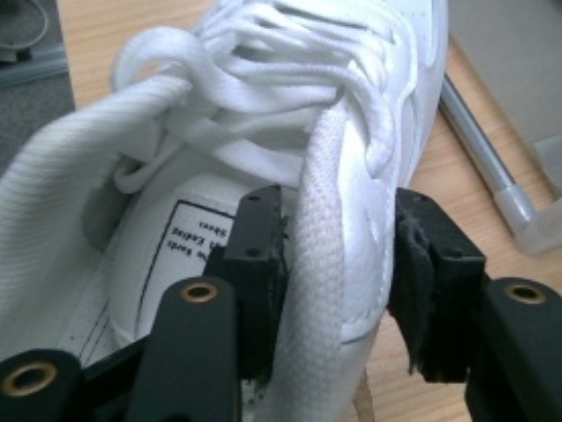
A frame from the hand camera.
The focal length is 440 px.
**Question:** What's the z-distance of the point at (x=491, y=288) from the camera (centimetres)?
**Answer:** around 7.2 cm

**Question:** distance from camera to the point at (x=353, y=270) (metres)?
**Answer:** around 0.081 m

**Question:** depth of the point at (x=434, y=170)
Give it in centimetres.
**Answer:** around 19.2 cm

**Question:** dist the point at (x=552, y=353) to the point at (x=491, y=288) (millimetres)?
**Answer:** around 16 mm

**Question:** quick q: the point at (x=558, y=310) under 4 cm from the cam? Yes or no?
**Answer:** no

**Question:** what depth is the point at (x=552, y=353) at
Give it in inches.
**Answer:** around 2.3 in

